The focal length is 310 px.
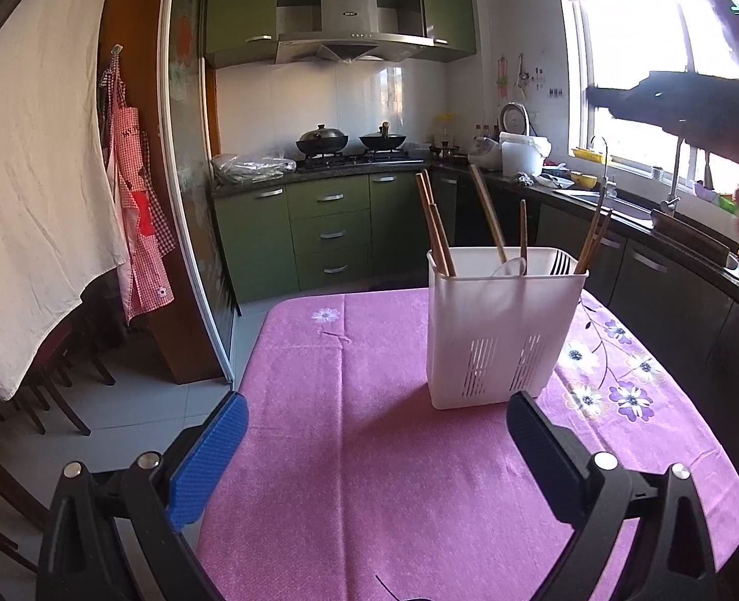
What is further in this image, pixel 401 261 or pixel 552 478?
pixel 401 261

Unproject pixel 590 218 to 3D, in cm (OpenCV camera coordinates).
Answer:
(71.8, -27.3, 81.6)

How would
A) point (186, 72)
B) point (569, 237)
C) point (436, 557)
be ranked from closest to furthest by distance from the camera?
point (436, 557)
point (569, 237)
point (186, 72)

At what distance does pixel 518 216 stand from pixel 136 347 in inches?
88.16

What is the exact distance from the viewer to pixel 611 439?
237 millimetres

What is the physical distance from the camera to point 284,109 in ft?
5.844

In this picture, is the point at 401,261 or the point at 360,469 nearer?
the point at 360,469

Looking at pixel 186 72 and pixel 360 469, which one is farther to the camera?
pixel 186 72

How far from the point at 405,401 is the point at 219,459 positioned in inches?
10.36

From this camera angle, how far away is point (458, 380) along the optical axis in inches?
11.28

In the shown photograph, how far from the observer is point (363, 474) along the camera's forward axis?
0.825ft

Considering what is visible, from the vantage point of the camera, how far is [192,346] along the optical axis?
1.234 meters

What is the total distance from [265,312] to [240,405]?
6.177 ft

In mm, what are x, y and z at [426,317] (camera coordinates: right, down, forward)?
(86, 25, 465)

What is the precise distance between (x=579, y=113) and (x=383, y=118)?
1363 mm

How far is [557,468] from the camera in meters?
0.067

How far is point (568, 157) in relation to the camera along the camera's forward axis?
1329mm

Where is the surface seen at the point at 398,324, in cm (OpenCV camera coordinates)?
(4.3, 3.5, 45.4)

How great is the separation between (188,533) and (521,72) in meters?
2.762

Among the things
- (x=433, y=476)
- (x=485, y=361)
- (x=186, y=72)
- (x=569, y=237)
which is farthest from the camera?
(x=186, y=72)

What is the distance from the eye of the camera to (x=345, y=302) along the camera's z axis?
0.519 meters

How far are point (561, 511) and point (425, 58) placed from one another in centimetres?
264.5

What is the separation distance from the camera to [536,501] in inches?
8.03
